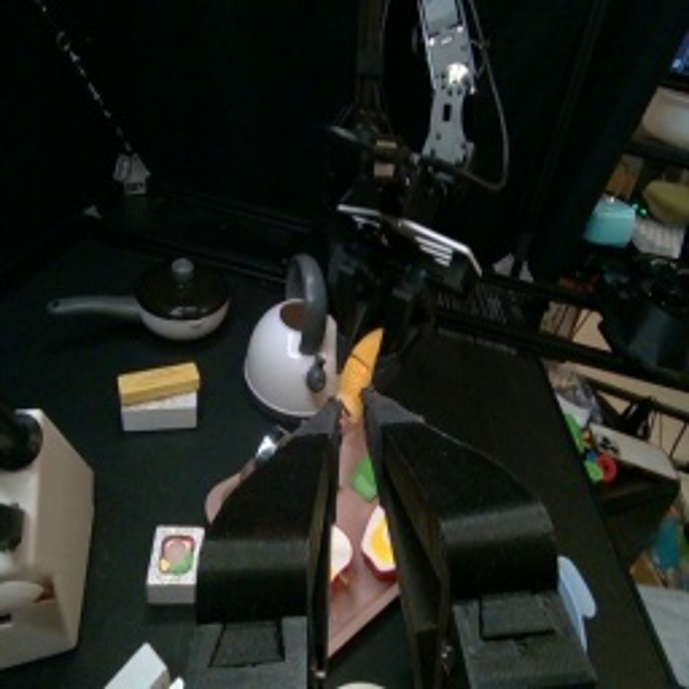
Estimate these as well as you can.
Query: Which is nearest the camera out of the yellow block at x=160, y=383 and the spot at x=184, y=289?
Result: the yellow block at x=160, y=383
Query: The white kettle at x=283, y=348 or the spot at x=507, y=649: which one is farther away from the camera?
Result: the white kettle at x=283, y=348
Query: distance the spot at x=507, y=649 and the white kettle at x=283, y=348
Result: 39.1 centimeters
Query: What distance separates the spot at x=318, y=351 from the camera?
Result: 44.8 centimeters
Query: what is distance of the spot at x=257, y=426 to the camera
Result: 45.4 centimeters
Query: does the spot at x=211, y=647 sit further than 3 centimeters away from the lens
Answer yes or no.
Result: yes
